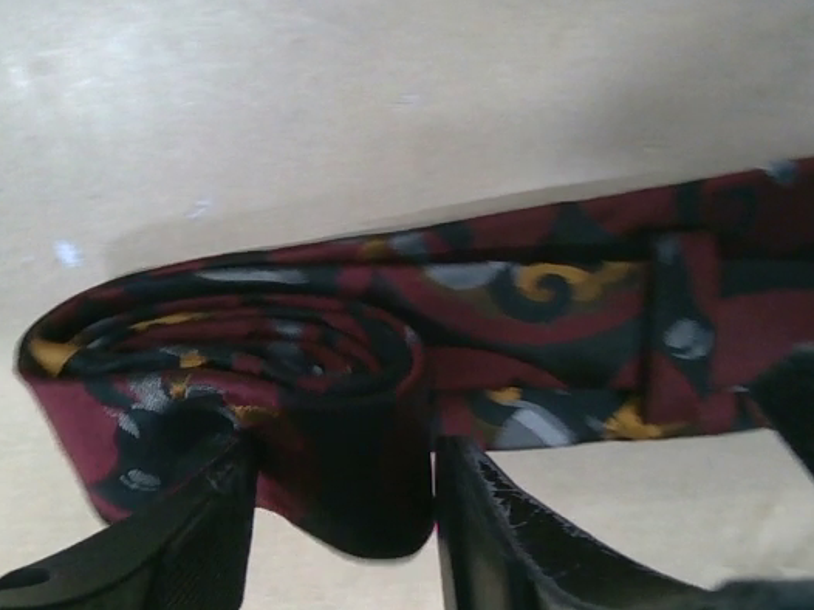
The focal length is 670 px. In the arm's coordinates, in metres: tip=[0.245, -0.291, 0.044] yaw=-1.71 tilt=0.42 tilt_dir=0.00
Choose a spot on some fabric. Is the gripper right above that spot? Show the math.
Fabric: pixel (573, 322)
Spot straight below the gripper: (358, 450)
Error right in the picture ≈ 0.047 m
Error up in the picture ≈ 0.027 m
Picture right, in the arm's axes = (cos(yaw), sin(yaw)) = (cos(-1.71), sin(-1.71)) = (-0.139, -0.990)
Picture up, in the arm's axes = (-sin(yaw), cos(yaw)) = (0.990, -0.139)
Move = error right · picture right + error up · picture up = 0.047 · (-0.139, -0.990) + 0.027 · (0.990, -0.139) = (0.020, -0.050) m
New position = tip + move = (0.245, -0.291) + (0.020, -0.050) = (0.265, -0.341) m
Length of the move = √(0.020² + (-0.050)²) = 0.054 m
Lined up (within 0.02 m)? 0.054 ≥ 0.02, so no
